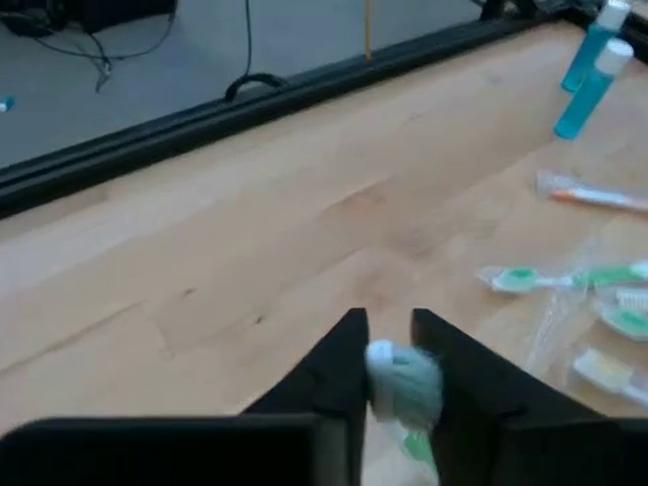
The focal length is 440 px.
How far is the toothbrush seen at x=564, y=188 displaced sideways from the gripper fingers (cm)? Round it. right by 18
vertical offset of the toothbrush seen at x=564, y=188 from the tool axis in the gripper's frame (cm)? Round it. down by 3
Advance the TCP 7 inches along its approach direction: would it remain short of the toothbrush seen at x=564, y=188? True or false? true
